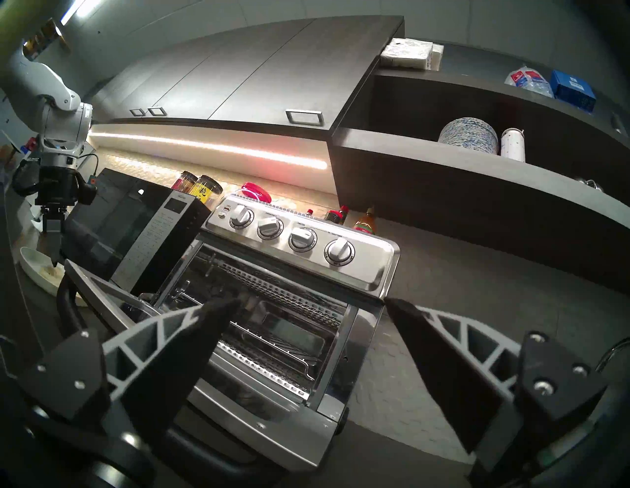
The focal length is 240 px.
Seen from the camera, point 169,36 lies at a depth of 222 centimetres.
Seen from the camera, point 473,183 lies at a depth of 53 centimetres.
Seen from the camera, point 353,292 lies at a depth of 37 centimetres.
Seen from the camera, point 140,277 lies at a depth of 44 centimetres.
Seen from the camera, point 130,298 lies at a depth of 37 centimetres.
Seen from the camera, point 414,412 lies at a depth of 55 centimetres.
